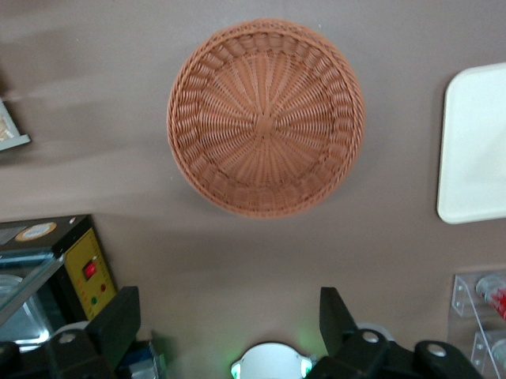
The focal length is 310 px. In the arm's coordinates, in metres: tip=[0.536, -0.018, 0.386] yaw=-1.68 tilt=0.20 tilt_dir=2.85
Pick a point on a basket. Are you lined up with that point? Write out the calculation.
Basket: at (266, 110)
Where the gripper would land: (254, 145)
Gap right in the image ≈ 0.020 m
Gap up in the image ≈ 0.058 m
Image right, in the arm's axes = (cos(yaw), sin(yaw)) = (cos(-1.68), sin(-1.68)) = (-0.109, -0.994)
Image up, in the arm's axes = (-sin(yaw), cos(yaw)) = (0.994, -0.109)
Move = gap right · image right + gap up · image up = 0.020 · (-0.109, -0.994) + 0.058 · (0.994, -0.109) = (0.055, -0.026) m
Target = tip + move = (0.536, -0.018) + (0.055, -0.026) = (0.591, -0.044) m
Distance to move = √(0.055² + (-0.026)²) = 0.061 m
Lined up (within 0.02 m)? 0.061 ≥ 0.02, so no
